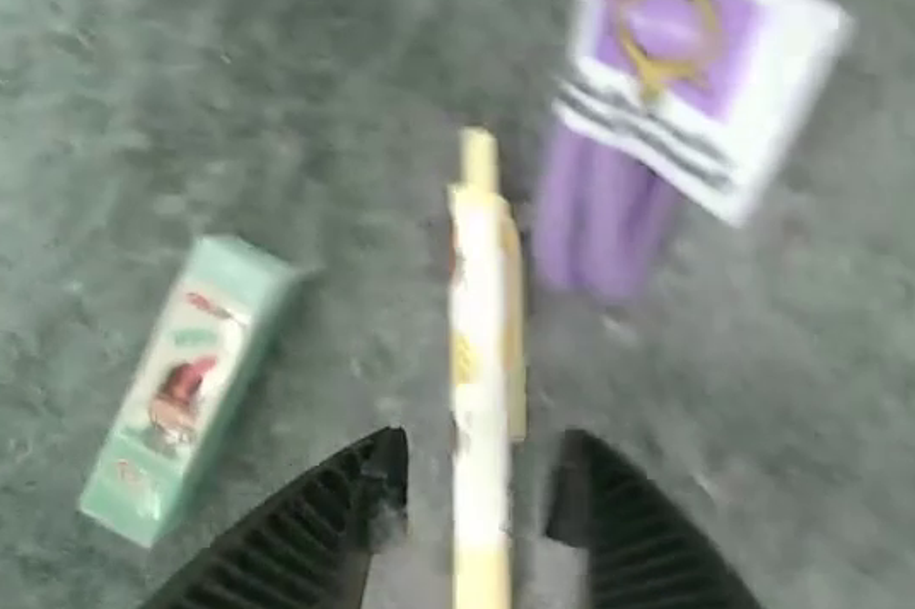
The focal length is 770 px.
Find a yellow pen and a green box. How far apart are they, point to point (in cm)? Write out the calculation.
Yellow pen: pixel (482, 311), depth ~ 14.7 cm
Green box: pixel (185, 384), depth ~ 15.1 cm
Offset across the image ~ 6.0 cm
Depth offset = 15.1 - 14.7 = 0.4 cm
Distance = sqrt(offset across the image**2 + depth offset**2) = sqrt(6.0**2 + 0.4**2) = 6.0 cm
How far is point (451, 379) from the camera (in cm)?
15.8
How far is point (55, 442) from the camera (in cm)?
16.4
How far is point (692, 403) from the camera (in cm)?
15.6
